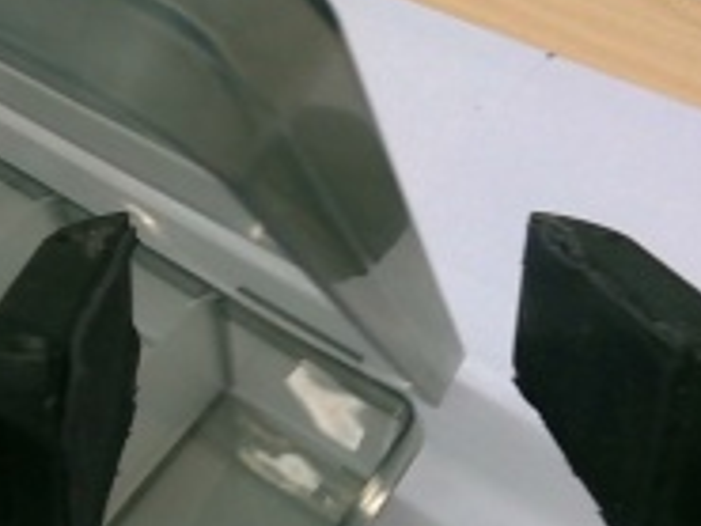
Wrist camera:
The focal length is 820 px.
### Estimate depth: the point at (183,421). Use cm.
19.0 cm

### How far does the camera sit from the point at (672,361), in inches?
3.0 in

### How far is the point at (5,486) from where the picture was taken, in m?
0.070 m

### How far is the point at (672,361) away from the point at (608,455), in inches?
0.7 in

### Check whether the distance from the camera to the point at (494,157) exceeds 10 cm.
Yes

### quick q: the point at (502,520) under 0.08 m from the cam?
No

